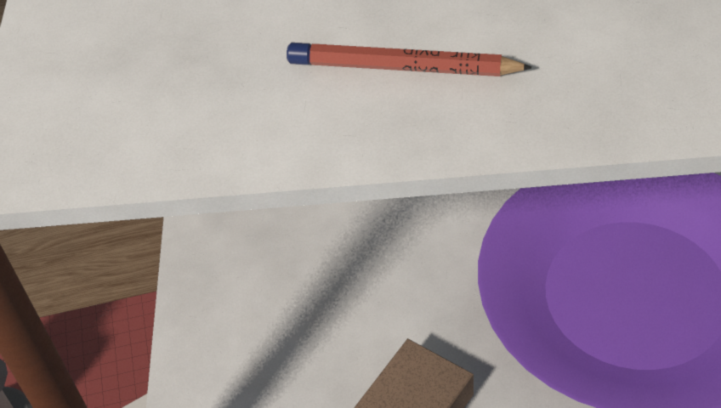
less depth (the pencil seen at column 402, row 59 vs pixel column 720, row 325): the pencil seen at column 402, row 59
distance camera to the plate seen at column 611, row 289: 663 mm
viewer distance to pixel column 195, row 228: 722 mm
pixel column 606, row 198 camera distance: 698 mm
